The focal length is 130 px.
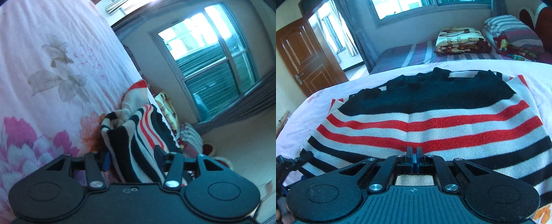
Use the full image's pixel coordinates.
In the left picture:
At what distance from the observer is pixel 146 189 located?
5.9cm

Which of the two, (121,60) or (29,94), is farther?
(121,60)

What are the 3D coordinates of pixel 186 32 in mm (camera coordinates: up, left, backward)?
(1221, -747, -1433)

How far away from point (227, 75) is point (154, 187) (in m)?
2.121

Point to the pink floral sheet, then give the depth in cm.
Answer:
[43,77], 9.9 cm

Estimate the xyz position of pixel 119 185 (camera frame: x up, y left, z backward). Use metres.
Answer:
(-0.037, 0.009, -0.062)

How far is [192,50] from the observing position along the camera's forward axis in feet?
5.083

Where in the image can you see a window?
[207, 51]

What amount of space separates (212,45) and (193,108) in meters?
1.040

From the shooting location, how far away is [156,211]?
0.148 ft

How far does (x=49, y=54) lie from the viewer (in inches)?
4.41

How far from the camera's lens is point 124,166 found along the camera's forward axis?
123 millimetres

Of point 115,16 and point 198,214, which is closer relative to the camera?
point 198,214

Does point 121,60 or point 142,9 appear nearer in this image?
point 121,60

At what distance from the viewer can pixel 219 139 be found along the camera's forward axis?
70.27 inches

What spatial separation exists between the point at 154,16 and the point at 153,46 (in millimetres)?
446

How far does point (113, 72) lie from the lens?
0.792ft

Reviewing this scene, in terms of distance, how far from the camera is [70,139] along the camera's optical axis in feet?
0.356

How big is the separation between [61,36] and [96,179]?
0.193m

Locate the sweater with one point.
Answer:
(138, 136)
